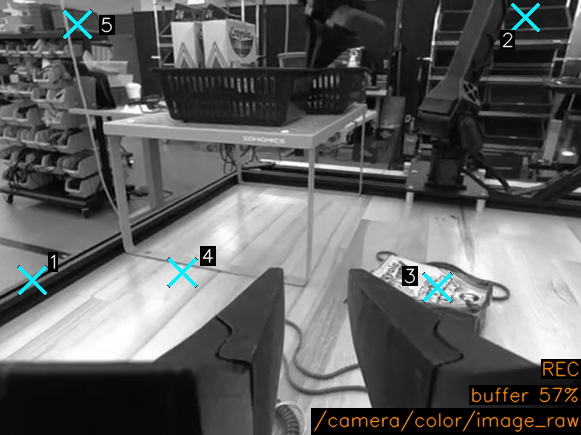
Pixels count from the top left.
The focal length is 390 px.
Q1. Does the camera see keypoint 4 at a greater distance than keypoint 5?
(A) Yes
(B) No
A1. (B) No

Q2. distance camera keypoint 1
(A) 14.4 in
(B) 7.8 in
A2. (A) 14.4 in

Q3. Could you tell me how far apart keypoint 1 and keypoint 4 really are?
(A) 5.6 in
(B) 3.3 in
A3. (A) 5.6 in

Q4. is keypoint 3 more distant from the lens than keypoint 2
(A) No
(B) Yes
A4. (A) No

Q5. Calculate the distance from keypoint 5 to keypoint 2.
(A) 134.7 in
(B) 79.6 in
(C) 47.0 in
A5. (A) 134.7 in

